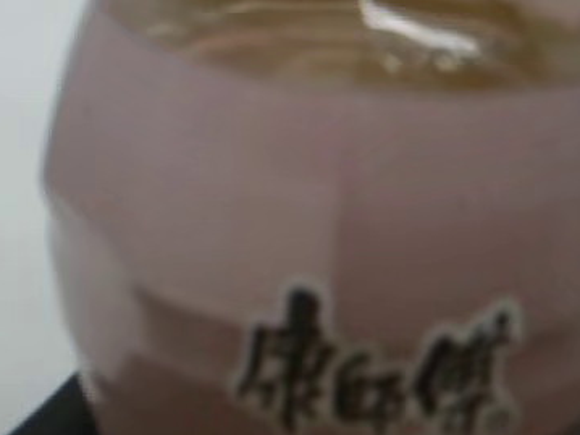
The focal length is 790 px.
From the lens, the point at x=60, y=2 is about five hundred seventy-two millimetres away.
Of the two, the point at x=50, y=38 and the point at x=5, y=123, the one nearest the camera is the point at x=5, y=123.
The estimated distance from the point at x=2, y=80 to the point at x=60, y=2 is one hundred twenty-eight millimetres.
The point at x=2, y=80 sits four hundred sixty-nine millimetres from the camera.
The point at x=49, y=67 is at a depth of four hundred eighty-five millimetres.
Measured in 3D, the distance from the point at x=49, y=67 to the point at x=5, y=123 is seventy-one millimetres.
